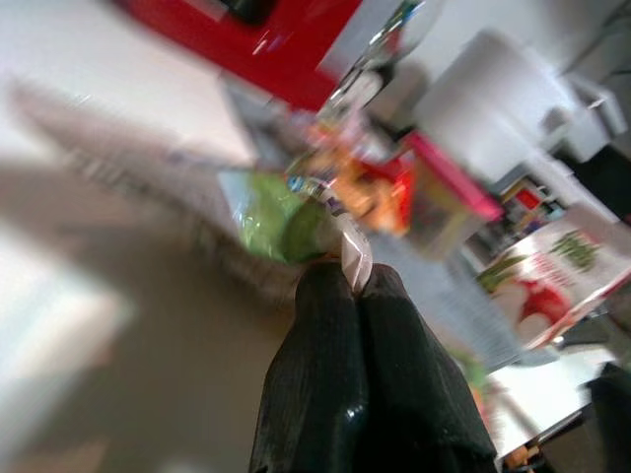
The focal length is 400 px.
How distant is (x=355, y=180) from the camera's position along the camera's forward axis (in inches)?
9.87

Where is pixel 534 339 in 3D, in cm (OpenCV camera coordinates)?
(16.9, 7.8, 31.3)

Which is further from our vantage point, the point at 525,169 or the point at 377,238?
the point at 525,169

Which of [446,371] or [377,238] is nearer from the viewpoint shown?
[446,371]

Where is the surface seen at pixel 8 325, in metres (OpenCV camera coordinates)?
(-0.072, 0.020, 0.092)

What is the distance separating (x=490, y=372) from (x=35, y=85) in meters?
0.29

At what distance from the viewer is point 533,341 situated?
0.31 meters

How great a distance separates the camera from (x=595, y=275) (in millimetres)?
312

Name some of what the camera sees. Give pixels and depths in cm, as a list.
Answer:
- bag [275,222]: 9.5 cm

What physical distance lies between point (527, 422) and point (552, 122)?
1.576 ft

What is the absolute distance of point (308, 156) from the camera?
262mm

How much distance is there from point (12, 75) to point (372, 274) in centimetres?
17.5

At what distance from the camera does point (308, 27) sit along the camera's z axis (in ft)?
1.16

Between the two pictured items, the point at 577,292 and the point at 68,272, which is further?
the point at 577,292

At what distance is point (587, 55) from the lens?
91.8 cm

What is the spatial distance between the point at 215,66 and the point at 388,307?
12.94 inches

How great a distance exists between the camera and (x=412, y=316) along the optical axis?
0.229 feet

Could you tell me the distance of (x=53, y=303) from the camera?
100mm
